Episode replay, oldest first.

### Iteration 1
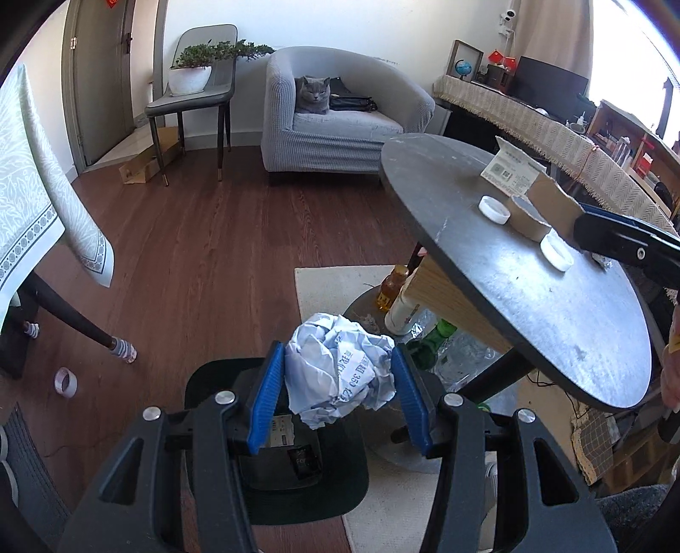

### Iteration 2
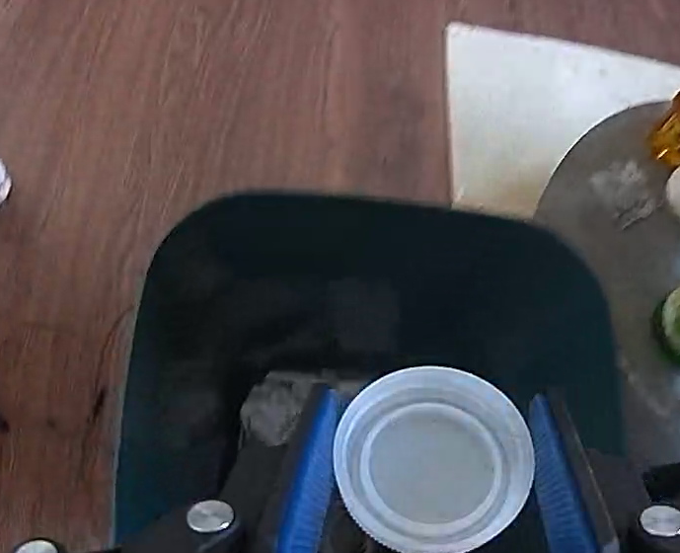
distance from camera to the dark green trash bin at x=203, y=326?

35.3 centimetres

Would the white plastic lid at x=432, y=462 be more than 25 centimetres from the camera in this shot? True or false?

False

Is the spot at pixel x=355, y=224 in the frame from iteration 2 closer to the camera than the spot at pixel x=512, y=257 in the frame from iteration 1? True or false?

False

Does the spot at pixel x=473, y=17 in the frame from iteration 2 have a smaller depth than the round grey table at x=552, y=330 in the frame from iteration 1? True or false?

False

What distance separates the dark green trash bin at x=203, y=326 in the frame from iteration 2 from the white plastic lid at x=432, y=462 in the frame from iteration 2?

25.2 centimetres

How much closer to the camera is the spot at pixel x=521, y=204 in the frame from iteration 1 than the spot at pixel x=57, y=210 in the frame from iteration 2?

37.3 centimetres

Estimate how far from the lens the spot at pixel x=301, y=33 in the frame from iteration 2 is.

67.8 centimetres

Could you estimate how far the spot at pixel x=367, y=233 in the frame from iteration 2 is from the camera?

30.6 centimetres

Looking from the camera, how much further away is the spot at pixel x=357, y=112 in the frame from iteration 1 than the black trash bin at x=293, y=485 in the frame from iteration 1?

58.2 centimetres

